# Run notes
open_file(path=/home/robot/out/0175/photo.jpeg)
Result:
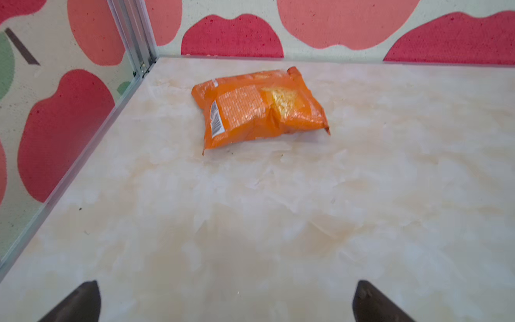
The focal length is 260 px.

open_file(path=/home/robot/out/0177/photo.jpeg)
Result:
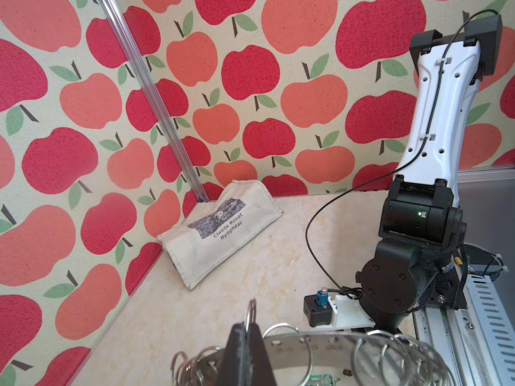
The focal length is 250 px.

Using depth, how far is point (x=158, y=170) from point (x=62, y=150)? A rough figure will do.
32 cm
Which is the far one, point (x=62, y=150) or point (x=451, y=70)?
Point (x=62, y=150)
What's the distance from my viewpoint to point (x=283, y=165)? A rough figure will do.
89 cm
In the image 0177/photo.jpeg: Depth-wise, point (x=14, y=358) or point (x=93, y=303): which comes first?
Point (x=14, y=358)
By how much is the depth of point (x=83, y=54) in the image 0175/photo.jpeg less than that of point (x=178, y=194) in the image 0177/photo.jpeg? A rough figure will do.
66 cm
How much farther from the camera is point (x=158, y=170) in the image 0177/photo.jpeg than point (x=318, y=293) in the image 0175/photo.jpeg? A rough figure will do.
70 cm
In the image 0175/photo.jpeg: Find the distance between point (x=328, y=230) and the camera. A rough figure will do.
23 cm
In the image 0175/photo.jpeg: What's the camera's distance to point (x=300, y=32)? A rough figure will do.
41 cm
